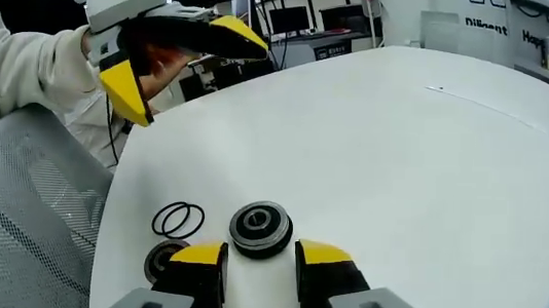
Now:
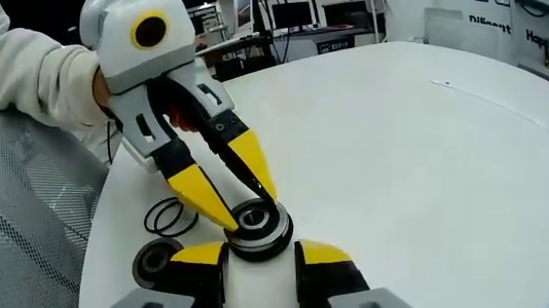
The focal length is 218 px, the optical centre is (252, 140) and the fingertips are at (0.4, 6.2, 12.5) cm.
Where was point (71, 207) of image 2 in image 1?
[76, 211]
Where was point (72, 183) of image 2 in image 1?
[77, 187]
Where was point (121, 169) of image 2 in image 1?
[127, 172]
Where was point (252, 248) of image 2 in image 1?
[255, 246]
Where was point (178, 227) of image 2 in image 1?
[186, 229]
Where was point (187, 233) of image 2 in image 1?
[194, 235]
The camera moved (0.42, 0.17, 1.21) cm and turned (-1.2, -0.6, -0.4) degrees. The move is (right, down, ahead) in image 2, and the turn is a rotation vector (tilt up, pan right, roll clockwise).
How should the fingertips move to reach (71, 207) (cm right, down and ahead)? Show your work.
Match in image 1: (76, 211)
Lens distortion: too large to triangulate
Depth by eye ≈ 19.2 cm
Right of the camera ≈ -22.7 cm
Down from the camera ≈ 8.5 cm
From the fingertips = (right, down, depth) - fingertips = (-22.7, 8.5, 19.2) - (0.4, 6.2, 12.5) = (-23.1, 2.3, 6.7) cm
Between the fingers? no
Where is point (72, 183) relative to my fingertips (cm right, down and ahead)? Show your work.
Match in image 1: (77, 187)
Lens distortion: too large to triangulate
Depth by eye ≈ 21.8 cm
Right of the camera ≈ -24.7 cm
Down from the camera ≈ 5.9 cm
From the fingertips = (right, down, depth) - fingertips = (-24.7, 5.9, 21.8) - (0.4, 6.2, 12.5) = (-25.1, -0.3, 9.3) cm
Between the fingers? no
